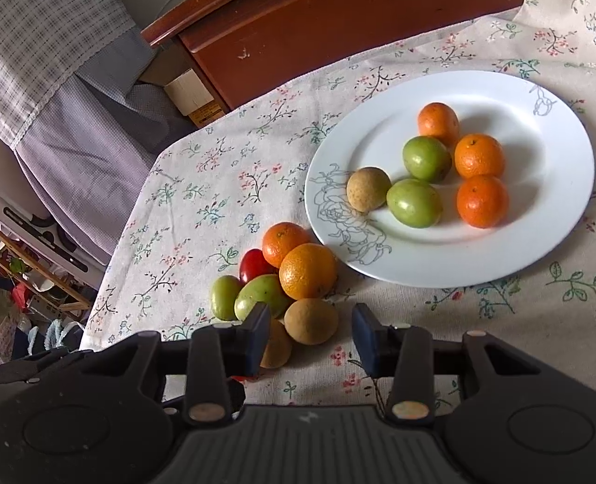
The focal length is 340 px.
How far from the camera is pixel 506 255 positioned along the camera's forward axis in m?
0.152

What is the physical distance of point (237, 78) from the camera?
392mm

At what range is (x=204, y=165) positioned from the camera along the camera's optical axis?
15.48 inches

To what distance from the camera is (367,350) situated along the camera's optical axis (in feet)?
0.338

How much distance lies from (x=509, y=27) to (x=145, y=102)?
565mm

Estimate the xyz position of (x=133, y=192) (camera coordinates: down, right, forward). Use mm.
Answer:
(-94, -318, 613)

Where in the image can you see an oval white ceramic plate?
[545,242]

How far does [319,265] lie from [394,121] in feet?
0.489

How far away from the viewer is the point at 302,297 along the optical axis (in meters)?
0.196

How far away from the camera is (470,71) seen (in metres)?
0.243

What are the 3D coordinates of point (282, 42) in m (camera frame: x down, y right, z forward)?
(-0.227, -0.019, 0.350)

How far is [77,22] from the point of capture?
42.4cm

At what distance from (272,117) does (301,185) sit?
0.478ft

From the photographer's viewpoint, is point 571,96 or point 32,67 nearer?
point 571,96

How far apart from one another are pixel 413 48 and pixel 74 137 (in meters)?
0.569

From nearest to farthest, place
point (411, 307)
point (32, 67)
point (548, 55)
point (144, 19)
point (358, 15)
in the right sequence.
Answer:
point (411, 307)
point (548, 55)
point (358, 15)
point (32, 67)
point (144, 19)

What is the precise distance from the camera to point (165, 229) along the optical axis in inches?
13.83

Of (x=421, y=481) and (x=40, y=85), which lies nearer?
(x=421, y=481)
